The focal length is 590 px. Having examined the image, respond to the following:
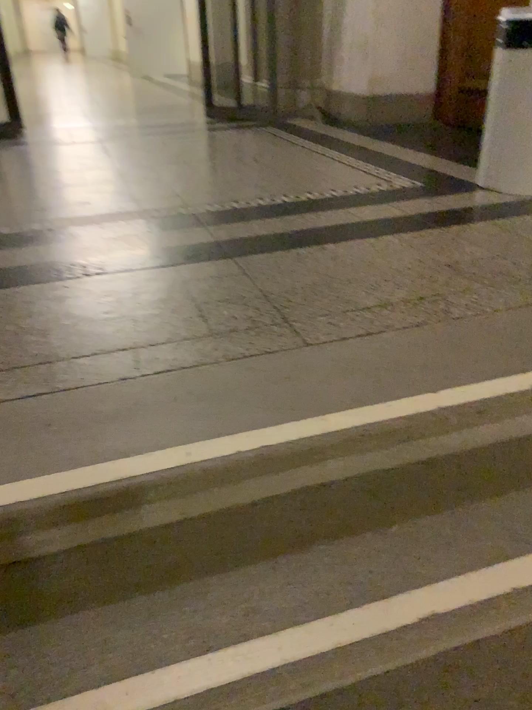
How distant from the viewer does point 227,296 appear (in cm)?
170

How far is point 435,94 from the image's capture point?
4.50 m

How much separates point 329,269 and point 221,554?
3.53 ft

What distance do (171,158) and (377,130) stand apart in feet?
5.46

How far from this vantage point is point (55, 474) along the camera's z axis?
1024mm

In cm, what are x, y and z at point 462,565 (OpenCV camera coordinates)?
(34, 38, 102)

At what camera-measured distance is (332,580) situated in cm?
100

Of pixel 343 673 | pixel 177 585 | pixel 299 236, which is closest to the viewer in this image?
pixel 343 673

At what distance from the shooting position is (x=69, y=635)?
924mm

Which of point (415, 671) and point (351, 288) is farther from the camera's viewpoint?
point (351, 288)

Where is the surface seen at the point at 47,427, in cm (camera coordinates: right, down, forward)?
(-43, 16, 116)

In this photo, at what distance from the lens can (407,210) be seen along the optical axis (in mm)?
2424

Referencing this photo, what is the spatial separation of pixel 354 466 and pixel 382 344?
330mm

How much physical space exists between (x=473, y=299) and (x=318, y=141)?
2.79 m

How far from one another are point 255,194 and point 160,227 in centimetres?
61

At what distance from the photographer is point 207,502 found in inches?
45.3

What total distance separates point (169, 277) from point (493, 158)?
1.61 m

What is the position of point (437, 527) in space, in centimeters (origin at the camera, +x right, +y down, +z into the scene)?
(32, 34, 110)

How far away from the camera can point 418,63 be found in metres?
4.44

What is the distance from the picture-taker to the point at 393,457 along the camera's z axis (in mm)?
1242

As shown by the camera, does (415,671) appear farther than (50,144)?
No

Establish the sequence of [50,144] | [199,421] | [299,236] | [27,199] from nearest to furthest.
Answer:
[199,421] → [299,236] → [27,199] → [50,144]

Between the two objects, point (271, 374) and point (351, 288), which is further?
point (351, 288)
